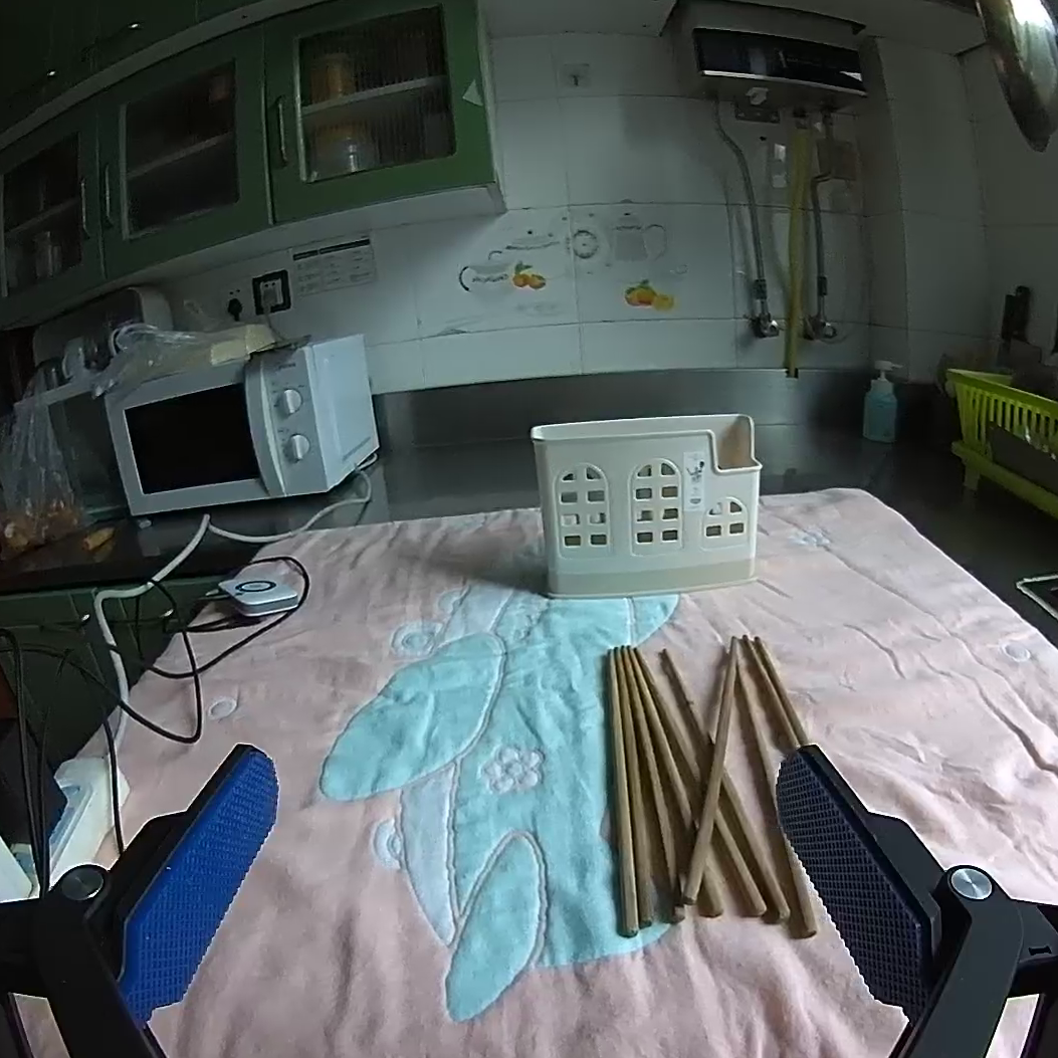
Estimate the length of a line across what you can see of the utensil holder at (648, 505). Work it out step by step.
Actual size ≈ 19.2 cm
Opposite edges: (541, 513), (758, 501)
Size in pixels = √((758 − 541)² + (513 − 501)²) = 217 px
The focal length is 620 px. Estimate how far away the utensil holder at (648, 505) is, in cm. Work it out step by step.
Depth = focal length × actual size ÷ size in pixels = 620 × 19.2 ÷ 217 = 54.9 cm
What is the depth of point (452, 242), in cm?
112.6
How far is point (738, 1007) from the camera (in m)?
0.199
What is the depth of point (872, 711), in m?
0.357
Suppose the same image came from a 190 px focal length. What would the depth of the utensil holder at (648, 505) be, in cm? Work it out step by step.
Depth = focal length × actual size ÷ size in pixels = 190 × 19.2 ÷ 217 = 16.8 cm
